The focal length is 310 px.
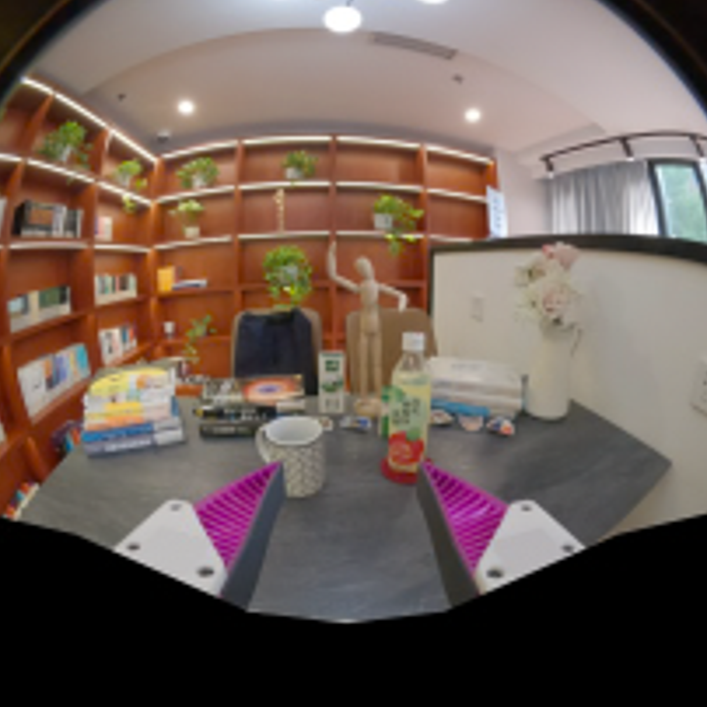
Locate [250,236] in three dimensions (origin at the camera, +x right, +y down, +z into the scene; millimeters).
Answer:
(-827, -937, 2229)

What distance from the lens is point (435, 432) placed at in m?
0.56

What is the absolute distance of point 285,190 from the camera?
222.2 cm

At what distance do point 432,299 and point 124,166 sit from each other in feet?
7.92

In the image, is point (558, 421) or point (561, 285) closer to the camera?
point (561, 285)

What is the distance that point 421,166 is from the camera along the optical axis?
226.5 centimetres

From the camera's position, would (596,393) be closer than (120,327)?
Yes

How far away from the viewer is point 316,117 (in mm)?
1914

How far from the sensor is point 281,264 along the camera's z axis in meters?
2.27

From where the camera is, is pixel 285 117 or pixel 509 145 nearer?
pixel 285 117

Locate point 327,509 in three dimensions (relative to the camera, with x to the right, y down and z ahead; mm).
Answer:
(-34, 209, 372)

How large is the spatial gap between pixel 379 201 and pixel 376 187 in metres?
0.17

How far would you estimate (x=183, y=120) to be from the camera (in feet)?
5.16

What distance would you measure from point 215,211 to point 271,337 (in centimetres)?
174.9

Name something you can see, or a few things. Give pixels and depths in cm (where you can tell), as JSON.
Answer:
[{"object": "clear bottle", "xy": [404, 414]}, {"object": "low white box", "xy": [474, 393], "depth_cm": 60.8}, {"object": "grey table", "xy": [348, 544], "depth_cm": 30.8}, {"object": "white mug", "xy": [295, 453], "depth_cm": 37.5}]

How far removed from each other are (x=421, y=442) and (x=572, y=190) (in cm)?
307.0

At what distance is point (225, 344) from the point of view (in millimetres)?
2495

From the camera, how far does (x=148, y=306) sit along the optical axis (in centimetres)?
223.4
